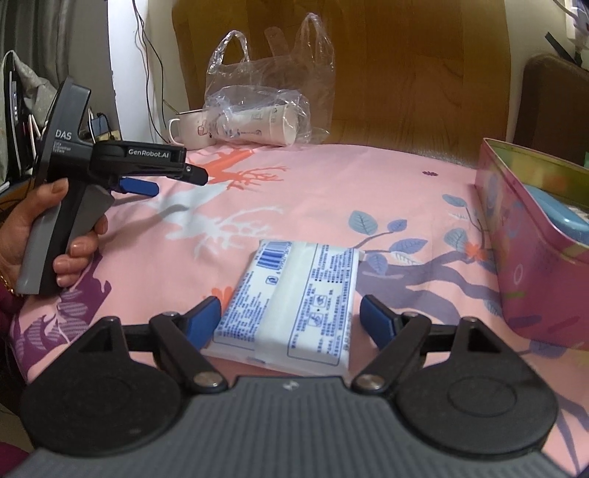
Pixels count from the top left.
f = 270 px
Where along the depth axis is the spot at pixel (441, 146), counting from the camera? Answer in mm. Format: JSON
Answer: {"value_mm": 429}
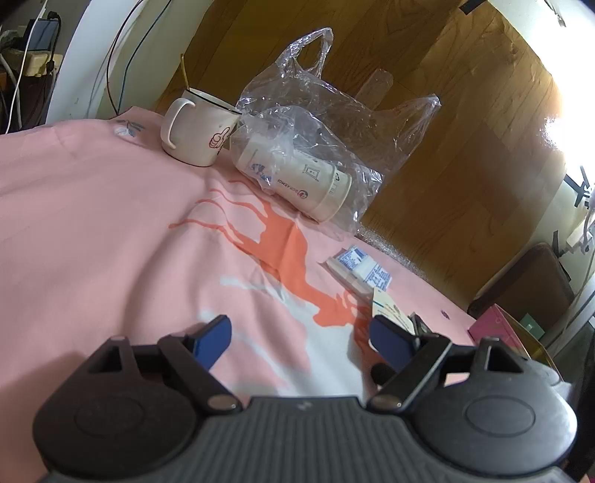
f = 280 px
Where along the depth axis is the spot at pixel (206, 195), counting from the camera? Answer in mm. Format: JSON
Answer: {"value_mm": 259}
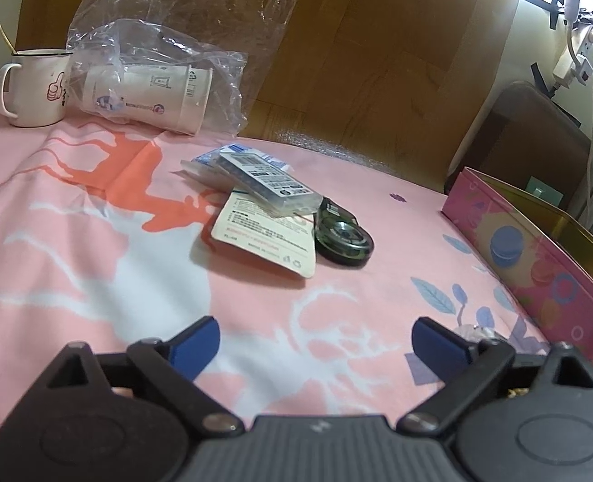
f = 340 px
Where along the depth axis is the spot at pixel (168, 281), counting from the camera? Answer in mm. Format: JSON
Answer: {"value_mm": 173}
